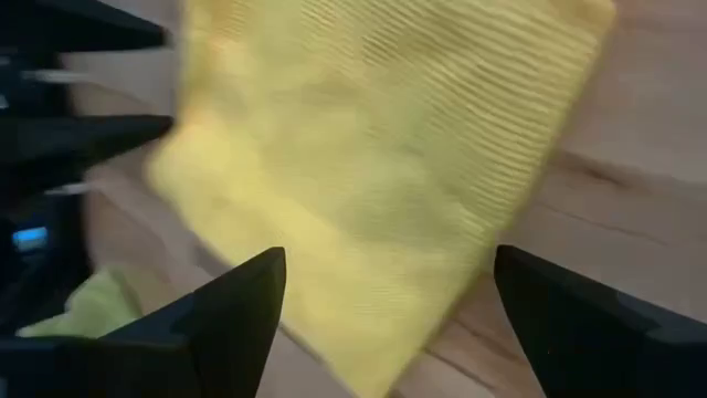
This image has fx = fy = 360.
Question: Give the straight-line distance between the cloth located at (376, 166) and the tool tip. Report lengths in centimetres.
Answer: Roughly 4.1 centimetres

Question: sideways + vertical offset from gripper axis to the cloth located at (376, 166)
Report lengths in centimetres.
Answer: Left: 0.4 centimetres, up: 2.0 centimetres

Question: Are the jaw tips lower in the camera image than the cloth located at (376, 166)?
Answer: Yes

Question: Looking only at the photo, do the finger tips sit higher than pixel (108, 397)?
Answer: Yes

